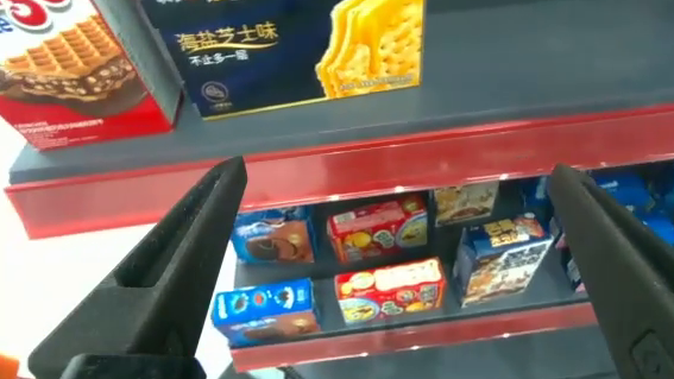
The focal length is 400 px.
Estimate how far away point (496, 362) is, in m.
0.94
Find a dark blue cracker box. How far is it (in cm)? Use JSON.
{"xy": [262, 314], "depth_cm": 51.4}
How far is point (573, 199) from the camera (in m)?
0.11
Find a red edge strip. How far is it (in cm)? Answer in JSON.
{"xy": [491, 327], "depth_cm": 60.8}
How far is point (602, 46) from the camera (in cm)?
30.7
